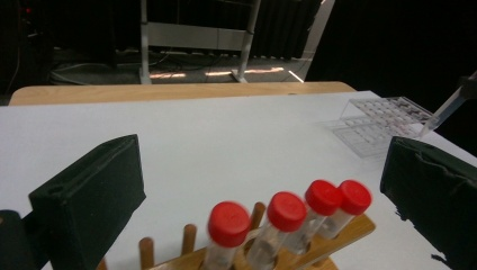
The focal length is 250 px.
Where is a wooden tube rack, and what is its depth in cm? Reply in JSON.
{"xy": [318, 253], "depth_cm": 17.0}
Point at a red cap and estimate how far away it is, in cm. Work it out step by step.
Location: (285, 210)
Edge pixels: (278, 228), (294, 195)
Size in pixels = sqrt((294 - 278)**2 + (228 - 195)**2) = 37 px
Physical size ~ 2.1 cm
Distance = focal length * physical size / size in pixels = 250 * 2.1 / 37 = 14.2 cm
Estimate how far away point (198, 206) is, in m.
0.28
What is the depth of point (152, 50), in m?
2.10
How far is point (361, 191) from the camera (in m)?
0.15
